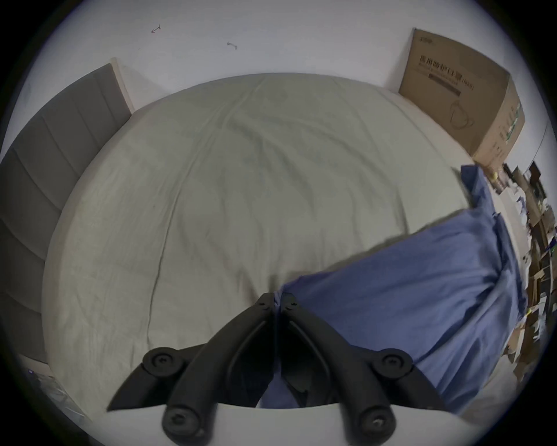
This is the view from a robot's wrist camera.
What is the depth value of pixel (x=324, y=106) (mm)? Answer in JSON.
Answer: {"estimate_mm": 301}
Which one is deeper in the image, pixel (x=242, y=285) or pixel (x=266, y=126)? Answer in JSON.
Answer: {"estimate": "pixel (x=266, y=126)"}
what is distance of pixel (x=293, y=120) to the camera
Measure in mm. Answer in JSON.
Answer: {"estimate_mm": 256}
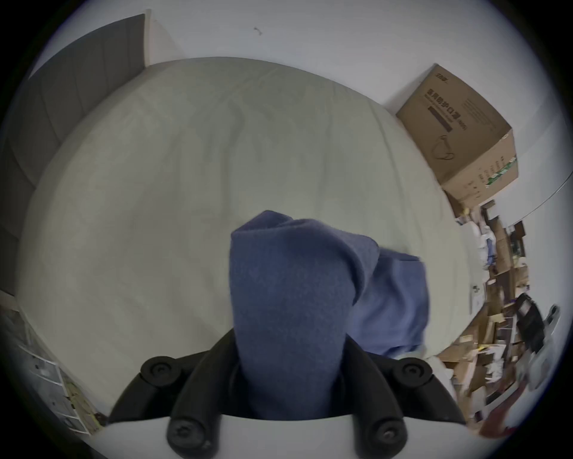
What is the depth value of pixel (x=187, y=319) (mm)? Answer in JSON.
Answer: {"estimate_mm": 158}
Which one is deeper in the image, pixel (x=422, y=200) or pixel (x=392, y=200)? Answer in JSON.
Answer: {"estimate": "pixel (x=422, y=200)"}
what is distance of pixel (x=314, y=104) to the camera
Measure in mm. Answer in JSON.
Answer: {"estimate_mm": 428}
